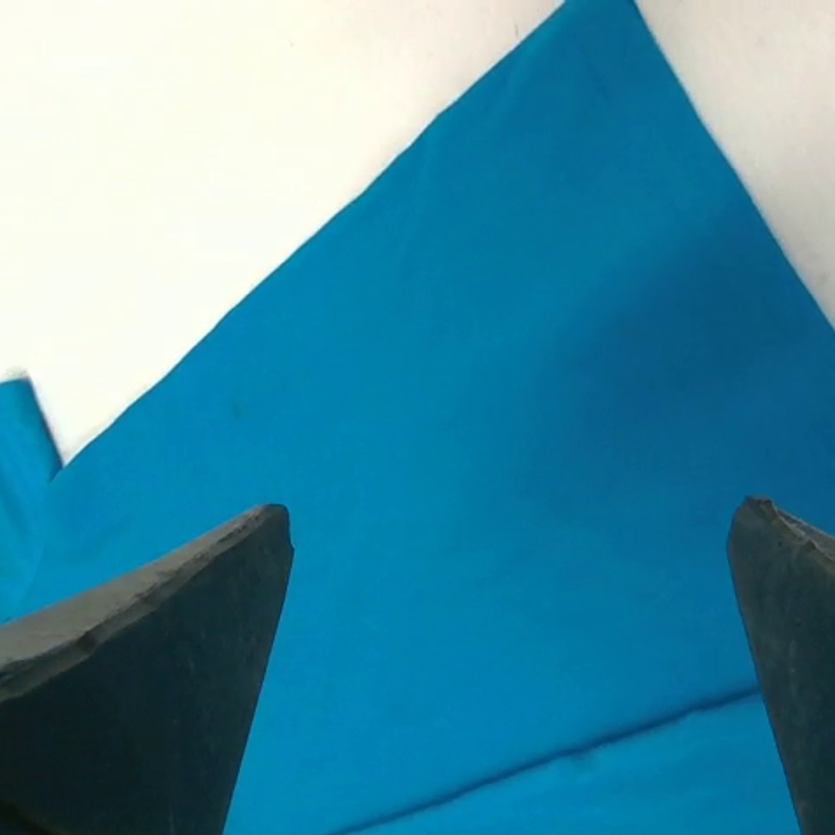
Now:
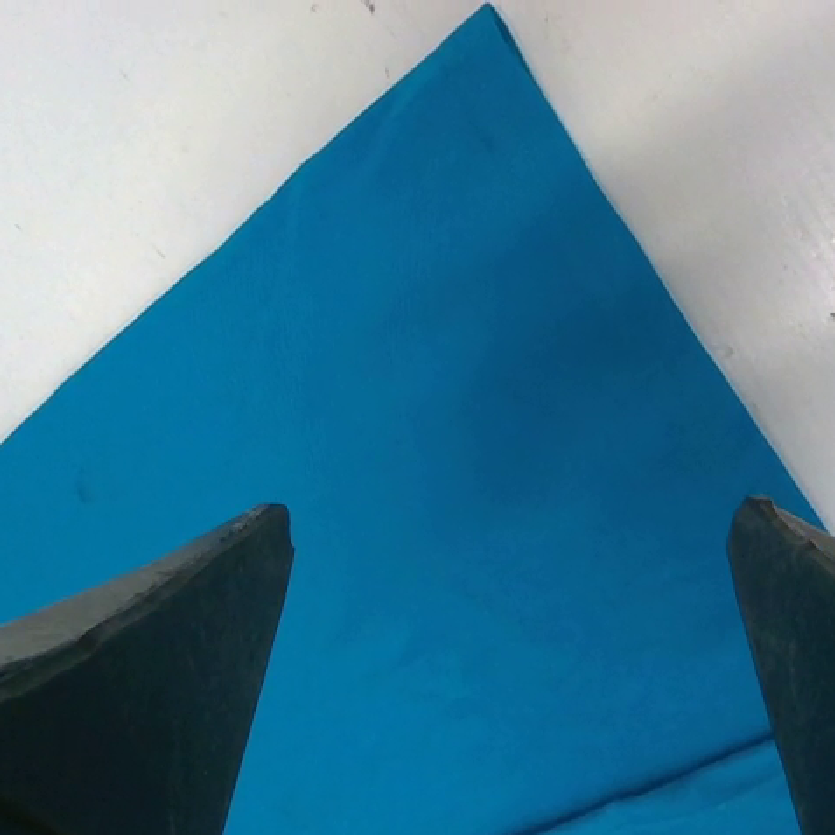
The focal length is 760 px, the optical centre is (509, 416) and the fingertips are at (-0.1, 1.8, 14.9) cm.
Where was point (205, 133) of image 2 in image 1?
[356, 91]
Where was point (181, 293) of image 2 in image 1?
[328, 233]
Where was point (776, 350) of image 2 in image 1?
out of view
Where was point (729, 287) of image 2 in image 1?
[823, 221]
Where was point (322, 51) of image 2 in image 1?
[461, 14]
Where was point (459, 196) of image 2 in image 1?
[576, 141]
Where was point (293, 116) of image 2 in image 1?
[433, 73]
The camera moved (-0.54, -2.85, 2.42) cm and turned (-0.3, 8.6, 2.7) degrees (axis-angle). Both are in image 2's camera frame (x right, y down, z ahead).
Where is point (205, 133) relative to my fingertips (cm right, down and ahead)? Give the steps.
Match in image 1: (356, 91)
Lens distortion: small
Without the rotation = (356, 91) rotated by (0.3, -8.6, -2.7) degrees = (216, 82)
Disparity in y = 82 - 133 = -51 px
Pixels from centre = 82 - 416 = -334 px
Depth = (focal length * move down - pixels from centre * move ahead) / disparity = (760 * (-2.85) - (-334) * 2.42) / (-51) = (-2166 - (-808.28)) / (-51) = -1357.72 / (-51) = 26.6 cm
Right of the camera = (x - centre x) * depth / focal length = (205 - 509) * 26.6 / 760 = -10.6 cm
Down from the camera = (y - centre y) * depth / focal length = (133 - 416) * 26.6 / 760 = -9.9 cm
Offset = (right, down, depth) - fingertips = (-10.6, -9.9, 26.6) - (-0.1, 1.8, 14.9) = (-10.5, -11.7, 11.7) cm
Would closing now pinch that exact spot? no
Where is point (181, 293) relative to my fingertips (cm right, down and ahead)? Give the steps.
Match in image 1: (328, 233)
Lens distortion: small
Without the rotation = (328, 233) rotated by (0.3, -8.6, -2.7) degrees = (193, 231)
Disparity in y = 231 - 293 = -62 px
Pixels from centre = 231 - 416 = -185 px
Depth = (focal length * move down - pixels from centre * move ahead) / disparity = (760 * (-2.85) - (-185) * 2.42) / (-62) = (-2166 - (-447.7)) / (-62) = -1718.3 / (-62) = 27.7 cm
Right of the camera = (x - centre x) * depth / focal length = (181 - 509) * 27.7 / 760 = -12.0 cm
Down from the camera = (y - centre y) * depth / focal length = (293 - 416) * 27.7 / 760 = -4.5 cm
Offset = (right, down, depth) - fingertips = (-12.0, -4.5, 27.7) - (-0.1, 1.8, 14.9) = (-11.9, -6.3, 12.8) cm
Would closing now pinch that exact spot? no
